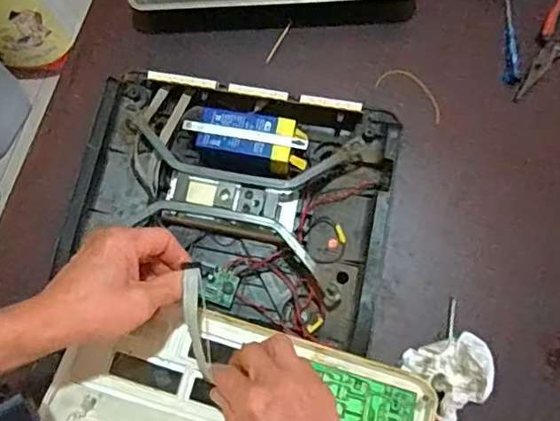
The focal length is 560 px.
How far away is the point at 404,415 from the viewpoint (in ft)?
1.71

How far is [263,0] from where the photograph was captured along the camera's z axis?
68.2cm

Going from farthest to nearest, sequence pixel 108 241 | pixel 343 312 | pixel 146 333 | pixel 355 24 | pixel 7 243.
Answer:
pixel 355 24, pixel 7 243, pixel 343 312, pixel 146 333, pixel 108 241

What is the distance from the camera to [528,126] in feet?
2.17

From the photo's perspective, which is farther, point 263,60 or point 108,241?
point 263,60

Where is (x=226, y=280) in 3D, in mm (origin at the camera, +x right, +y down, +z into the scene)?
(-56, 72, 580)

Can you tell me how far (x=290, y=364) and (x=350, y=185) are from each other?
21.2 centimetres

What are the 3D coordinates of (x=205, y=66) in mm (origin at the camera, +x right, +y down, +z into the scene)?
(-91, -174, 675)

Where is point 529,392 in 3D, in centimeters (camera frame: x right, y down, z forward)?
(24.1, 17.6, 58.1)

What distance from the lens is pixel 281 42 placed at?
69.0 centimetres

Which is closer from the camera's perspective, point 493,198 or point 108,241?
point 108,241

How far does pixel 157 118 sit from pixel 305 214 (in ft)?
0.66

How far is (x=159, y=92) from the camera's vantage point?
627mm

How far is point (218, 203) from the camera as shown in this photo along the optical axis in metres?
0.57

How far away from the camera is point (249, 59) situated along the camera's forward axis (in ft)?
2.23

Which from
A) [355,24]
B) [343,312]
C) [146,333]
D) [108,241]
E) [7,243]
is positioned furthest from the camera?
[355,24]

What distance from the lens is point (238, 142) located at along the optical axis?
0.59 metres

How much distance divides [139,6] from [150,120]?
14.9 cm

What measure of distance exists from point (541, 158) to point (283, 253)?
0.30 m

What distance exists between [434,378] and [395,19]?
41.5 centimetres

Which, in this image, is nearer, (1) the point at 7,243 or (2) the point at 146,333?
(2) the point at 146,333

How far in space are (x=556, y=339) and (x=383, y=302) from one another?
171mm

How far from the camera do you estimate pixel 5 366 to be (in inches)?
14.61
